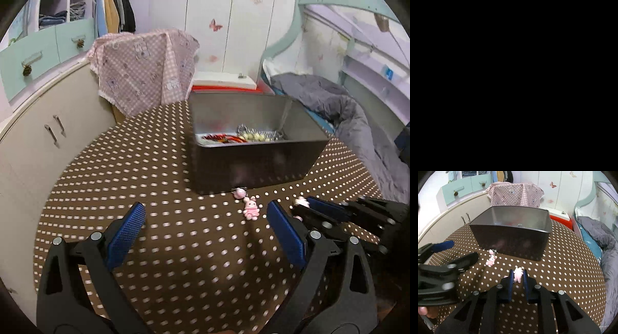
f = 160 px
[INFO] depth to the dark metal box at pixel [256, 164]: 5 inches.
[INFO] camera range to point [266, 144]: 5 inches.
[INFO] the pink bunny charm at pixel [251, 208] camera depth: 6 inches.
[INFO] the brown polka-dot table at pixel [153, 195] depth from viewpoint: 6 inches.
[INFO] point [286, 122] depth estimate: 8 inches.
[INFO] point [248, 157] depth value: 5 inches.
